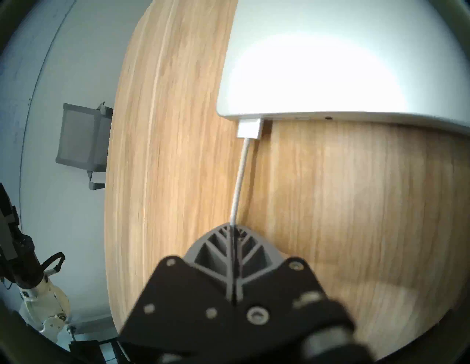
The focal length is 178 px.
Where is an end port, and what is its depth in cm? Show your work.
Pixel: (250, 119)
Edge pixels: (250, 118), (250, 138)
Size in the image = 138 − 118 = 20 px
Physical size ≈ 1.2 cm
Depth = focal length × physical size ÷ size in the image = 178 × 1.2 ÷ 20 = 10.7 cm
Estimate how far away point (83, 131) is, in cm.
117.1
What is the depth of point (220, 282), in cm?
6.8
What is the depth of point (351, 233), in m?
0.077
